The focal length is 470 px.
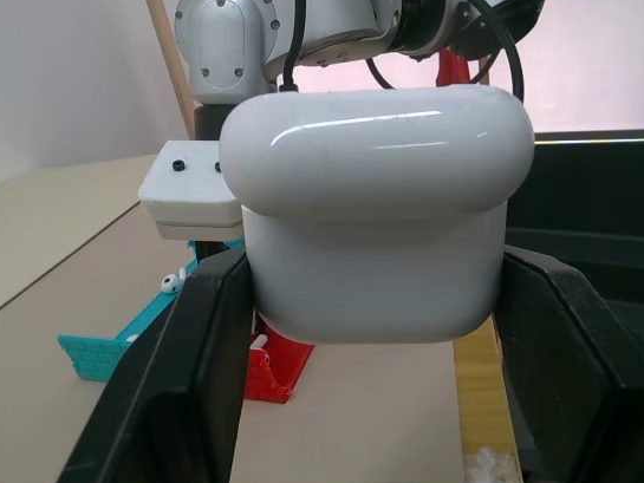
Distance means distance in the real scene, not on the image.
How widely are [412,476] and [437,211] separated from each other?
0.151m

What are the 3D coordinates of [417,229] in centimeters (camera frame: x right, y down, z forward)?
(1.7, -0.2, 8.2)

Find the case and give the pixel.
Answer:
(373, 224)

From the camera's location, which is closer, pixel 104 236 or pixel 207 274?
pixel 207 274

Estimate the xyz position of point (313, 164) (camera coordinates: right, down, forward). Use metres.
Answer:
(-0.001, -0.012, 0.071)

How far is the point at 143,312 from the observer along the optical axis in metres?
0.342

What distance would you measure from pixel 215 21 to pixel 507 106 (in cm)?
22.3

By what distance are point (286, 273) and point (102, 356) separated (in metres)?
0.229

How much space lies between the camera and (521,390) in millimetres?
80

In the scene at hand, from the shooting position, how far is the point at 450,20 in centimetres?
29.4

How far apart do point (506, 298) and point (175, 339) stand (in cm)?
6.0

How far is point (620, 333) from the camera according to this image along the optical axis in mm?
62

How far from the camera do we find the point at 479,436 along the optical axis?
0.198 metres

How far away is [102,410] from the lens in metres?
0.061

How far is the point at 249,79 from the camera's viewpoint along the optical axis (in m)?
0.259

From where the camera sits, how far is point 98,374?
0.279 m

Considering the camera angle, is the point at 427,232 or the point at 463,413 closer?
the point at 427,232

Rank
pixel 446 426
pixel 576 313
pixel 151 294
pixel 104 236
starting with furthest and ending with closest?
pixel 104 236
pixel 151 294
pixel 446 426
pixel 576 313
